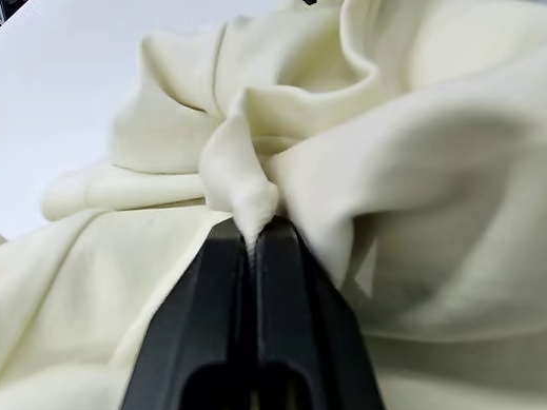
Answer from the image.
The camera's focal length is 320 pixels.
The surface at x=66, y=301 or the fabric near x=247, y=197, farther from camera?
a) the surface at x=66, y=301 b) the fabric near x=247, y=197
a

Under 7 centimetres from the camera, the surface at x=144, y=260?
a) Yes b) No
b

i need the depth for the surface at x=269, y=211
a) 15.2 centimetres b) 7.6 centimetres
b

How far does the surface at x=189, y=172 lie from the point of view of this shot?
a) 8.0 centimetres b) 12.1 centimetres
b

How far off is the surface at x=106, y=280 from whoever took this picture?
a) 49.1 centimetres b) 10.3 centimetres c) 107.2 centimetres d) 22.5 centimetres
b

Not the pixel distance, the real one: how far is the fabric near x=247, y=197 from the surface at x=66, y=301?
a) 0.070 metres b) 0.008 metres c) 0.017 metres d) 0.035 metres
a

